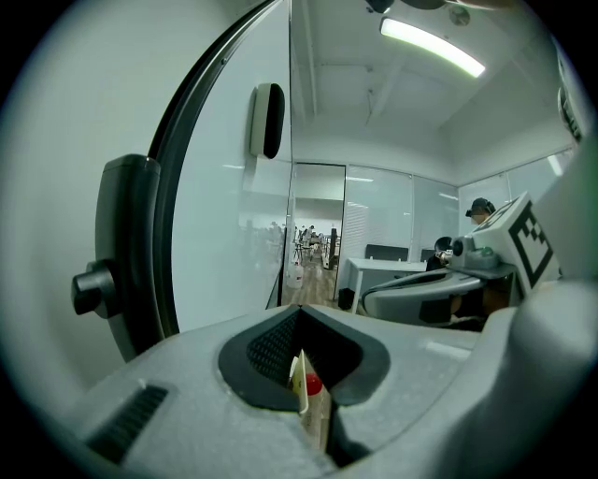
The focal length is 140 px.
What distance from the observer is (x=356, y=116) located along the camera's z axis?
2.143 m

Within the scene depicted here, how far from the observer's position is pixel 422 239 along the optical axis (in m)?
2.112

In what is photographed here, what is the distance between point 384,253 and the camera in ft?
7.087

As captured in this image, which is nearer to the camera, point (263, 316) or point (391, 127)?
point (263, 316)

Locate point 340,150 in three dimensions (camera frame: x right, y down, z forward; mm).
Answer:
(716, -1537, 2211)

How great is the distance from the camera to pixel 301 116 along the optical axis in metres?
2.169

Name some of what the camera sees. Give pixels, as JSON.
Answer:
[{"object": "round knob", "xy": [93, 290]}]

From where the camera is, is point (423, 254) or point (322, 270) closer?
point (423, 254)

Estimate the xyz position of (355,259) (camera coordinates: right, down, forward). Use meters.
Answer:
(0.870, 0.352, 2.111)

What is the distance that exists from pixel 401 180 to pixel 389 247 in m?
1.246

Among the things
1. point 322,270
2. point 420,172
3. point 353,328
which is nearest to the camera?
point 353,328

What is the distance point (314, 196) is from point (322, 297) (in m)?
1.855

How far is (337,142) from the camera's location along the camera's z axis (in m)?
2.212

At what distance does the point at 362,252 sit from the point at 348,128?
7.491 ft

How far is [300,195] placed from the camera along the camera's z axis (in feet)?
8.712

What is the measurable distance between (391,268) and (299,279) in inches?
63.39

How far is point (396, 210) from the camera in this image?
2148mm

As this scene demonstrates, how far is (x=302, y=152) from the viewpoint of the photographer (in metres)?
2.274
